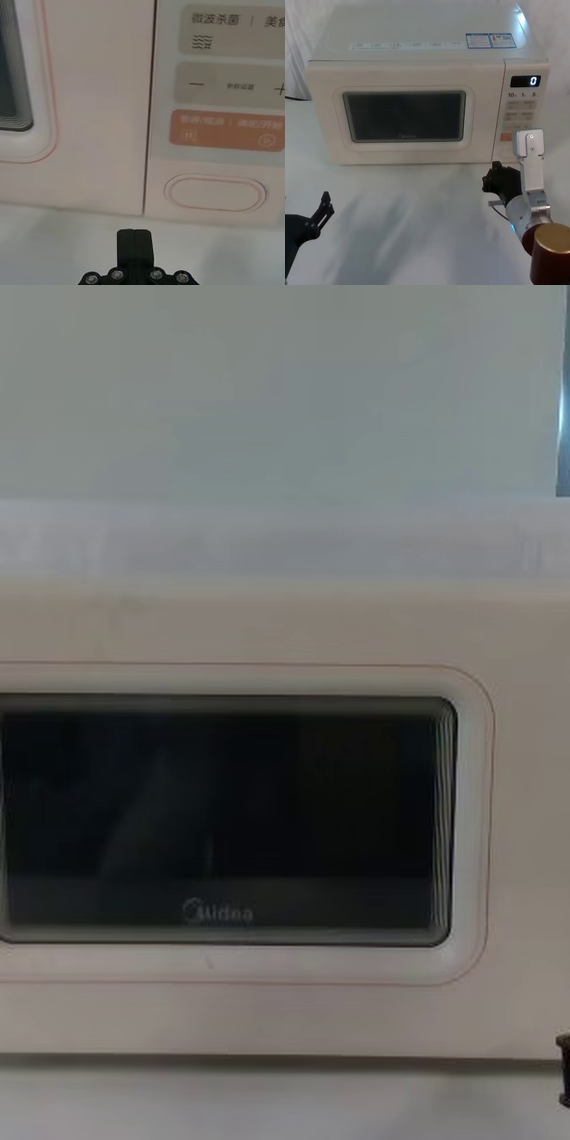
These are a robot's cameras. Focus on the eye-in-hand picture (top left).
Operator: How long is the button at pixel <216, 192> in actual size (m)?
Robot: 0.057
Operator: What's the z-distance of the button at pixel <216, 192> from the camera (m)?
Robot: 0.210
